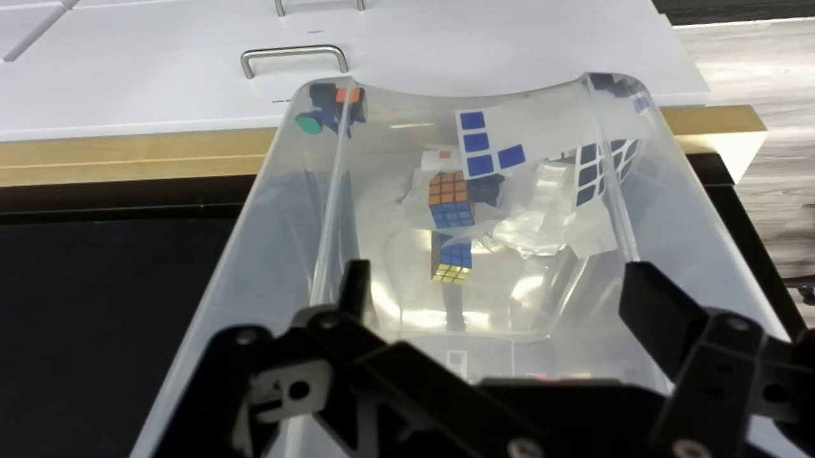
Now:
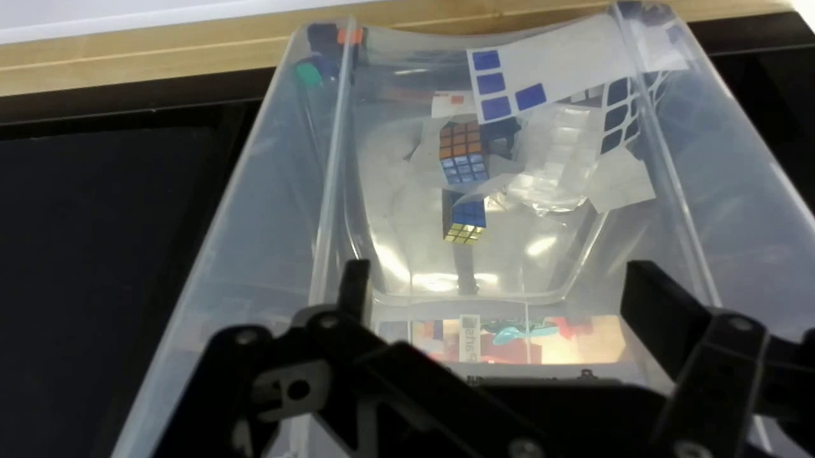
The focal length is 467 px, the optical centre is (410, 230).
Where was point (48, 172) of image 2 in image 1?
[112, 254]
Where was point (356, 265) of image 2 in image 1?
on the gripper
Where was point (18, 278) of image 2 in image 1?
[91, 350]
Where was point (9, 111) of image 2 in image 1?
[78, 198]
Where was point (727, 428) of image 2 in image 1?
on the gripper
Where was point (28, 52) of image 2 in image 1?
[97, 149]
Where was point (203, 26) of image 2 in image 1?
[245, 136]
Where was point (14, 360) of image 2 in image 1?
[93, 421]
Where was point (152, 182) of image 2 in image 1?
[200, 268]
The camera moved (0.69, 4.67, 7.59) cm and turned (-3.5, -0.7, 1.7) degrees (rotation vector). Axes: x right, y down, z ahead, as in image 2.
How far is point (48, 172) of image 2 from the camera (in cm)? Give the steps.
Same point in image 1: (112, 254)
Lens distortion: small
With the camera's turn undone = (112, 254) rotated by (3.5, 0.7, -1.7) degrees = (121, 234)
Shift in x = 121 - 48 = 73 px
Pixels from centre = 121 - 410 = -289 px
Depth = (focal length · move right - pixels from centre · move ahead) / shift = (467 · 0.69 - (-289) · 7.59) / 73 = (322.23 - (-2193.51)) / 73 = 2515.74 / 73 = 34.5 cm
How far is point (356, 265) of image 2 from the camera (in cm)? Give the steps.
Same point in image 1: it moves with the camera, so can't triangulate
Depth by eye ≈ 14.9 cm
